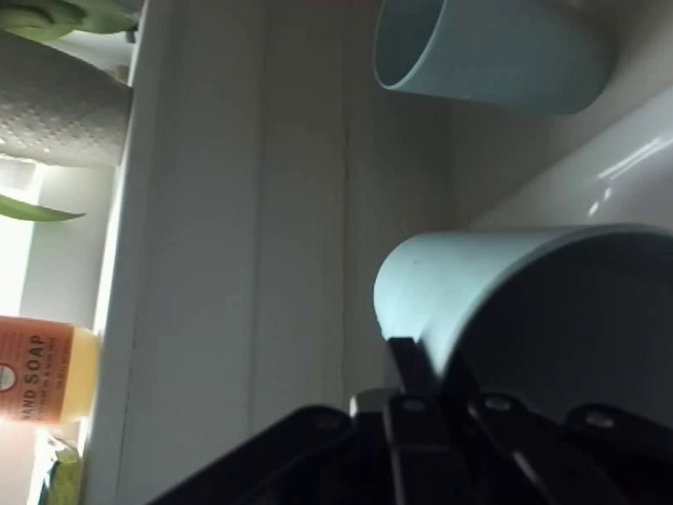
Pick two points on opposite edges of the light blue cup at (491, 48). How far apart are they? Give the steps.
Real span ≈ 14.6 cm
Endpoints: (376, 33), (613, 64)
Apparent span = √((613 - 376)² + (64 - 33)²) = 239 px
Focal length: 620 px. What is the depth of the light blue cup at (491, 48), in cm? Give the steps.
Distance = focal length × real span / apparent span = 620 × 14.6 / 239 = 37.9 cm
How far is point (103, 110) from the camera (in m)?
0.464
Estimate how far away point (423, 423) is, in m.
0.120
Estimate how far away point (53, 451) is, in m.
0.354
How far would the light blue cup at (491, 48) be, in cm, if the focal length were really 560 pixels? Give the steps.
Distance = focal length × real span / apparent span = 560 × 14.6 / 239 = 34.2 cm
